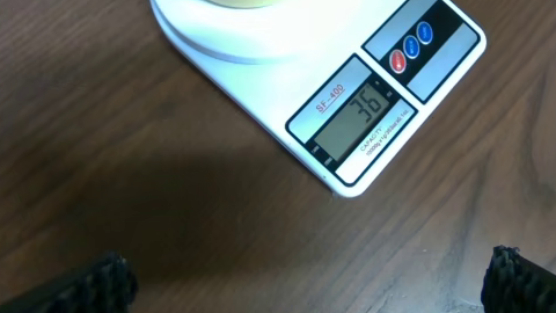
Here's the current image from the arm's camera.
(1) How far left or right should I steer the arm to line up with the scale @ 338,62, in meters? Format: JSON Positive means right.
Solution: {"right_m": 0.017}
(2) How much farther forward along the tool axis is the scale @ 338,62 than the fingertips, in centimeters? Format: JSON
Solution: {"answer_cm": 16.6}
